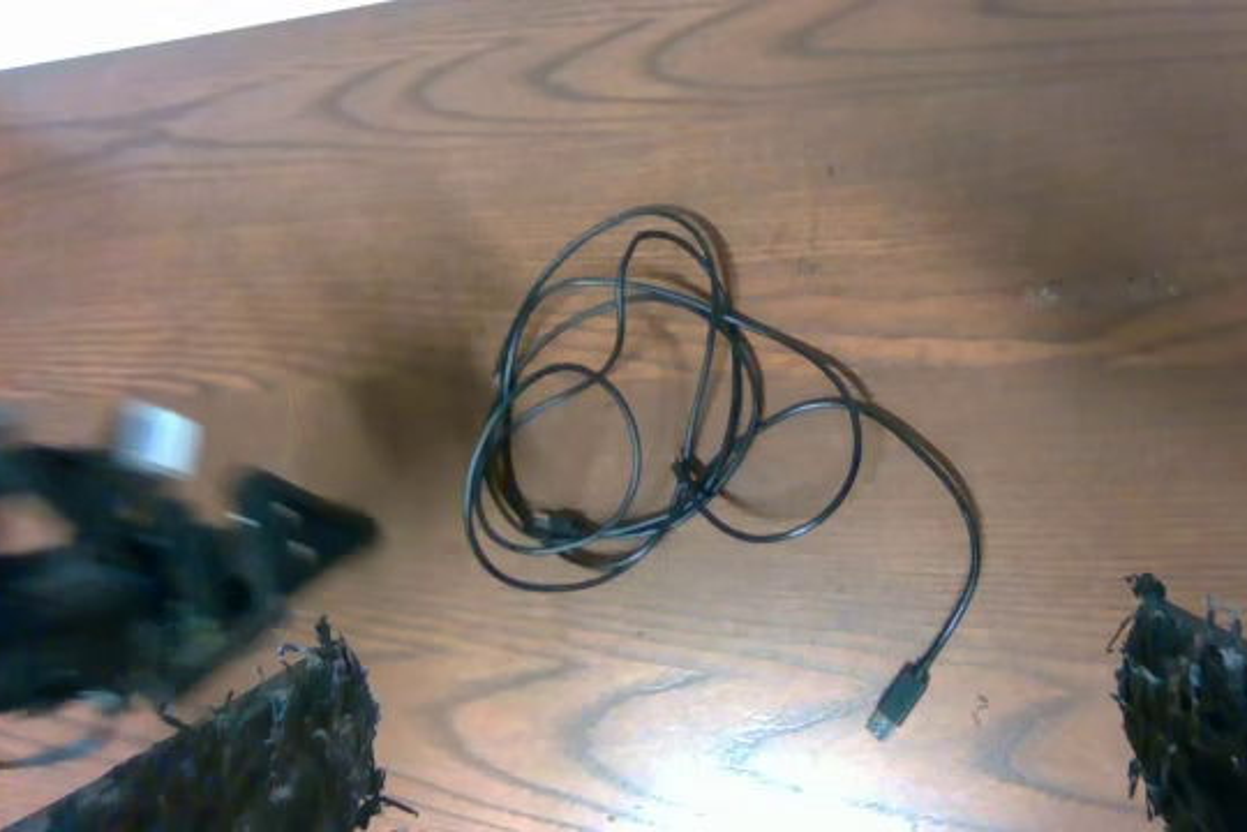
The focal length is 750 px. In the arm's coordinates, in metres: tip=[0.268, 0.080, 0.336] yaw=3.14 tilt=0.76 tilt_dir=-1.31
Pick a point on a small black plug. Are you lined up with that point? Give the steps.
Small black plug: pixel (906, 689)
Spot straight below the gripper: (874, 658)
Gap right in the picture ≈ 0.016 m
Gap up in the picture ≈ -0.015 m
Picture right, in the arm's axes = (cos(yaw), sin(yaw)) = (cos(3.14), sin(3.14)) = (-1.000, 0.002)
Picture up, in the arm's axes = (-sin(yaw), cos(yaw)) = (-0.002, -1.000)
Move = gap right * picture right + gap up * picture up = 0.016 * (-1.000, 0.002) + (-0.015) * (-0.002, -1.000) = (-0.016, 0.015) m
Target = tip + move = (0.268, 0.080) + (-0.016, 0.015) = (0.252, 0.095) m
Distance to move = sqrt((-0.016)^2 + 0.015^2) = 0.022 m
Lined up (within 0.02 m)? 0.022 >= 0.02, so no
